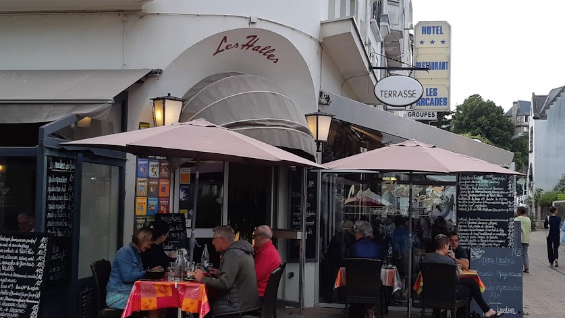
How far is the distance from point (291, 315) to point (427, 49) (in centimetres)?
1330

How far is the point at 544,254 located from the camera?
2671 centimetres

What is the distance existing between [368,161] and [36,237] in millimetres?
4637

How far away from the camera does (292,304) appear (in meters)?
12.2

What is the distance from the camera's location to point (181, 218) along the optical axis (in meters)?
10.7

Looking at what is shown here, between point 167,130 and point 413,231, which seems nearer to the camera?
point 167,130

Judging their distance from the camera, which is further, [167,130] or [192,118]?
[192,118]

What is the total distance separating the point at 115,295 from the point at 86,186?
78.2 inches

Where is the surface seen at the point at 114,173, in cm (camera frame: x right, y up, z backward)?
(-240, -20, -1034)

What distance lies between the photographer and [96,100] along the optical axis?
9.45 meters

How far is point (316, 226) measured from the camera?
40.2ft

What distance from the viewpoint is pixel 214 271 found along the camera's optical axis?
853cm

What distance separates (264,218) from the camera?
12.5 meters

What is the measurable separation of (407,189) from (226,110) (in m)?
3.58

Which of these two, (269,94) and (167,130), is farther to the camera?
(269,94)

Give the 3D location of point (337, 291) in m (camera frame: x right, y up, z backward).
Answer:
(0.90, -2.14, -11.59)

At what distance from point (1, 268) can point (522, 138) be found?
70.6 meters

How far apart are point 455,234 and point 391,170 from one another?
6.68ft

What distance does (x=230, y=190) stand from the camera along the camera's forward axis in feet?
40.0

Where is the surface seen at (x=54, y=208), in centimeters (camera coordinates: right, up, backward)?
(-275, -60, -876)

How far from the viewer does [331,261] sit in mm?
12155
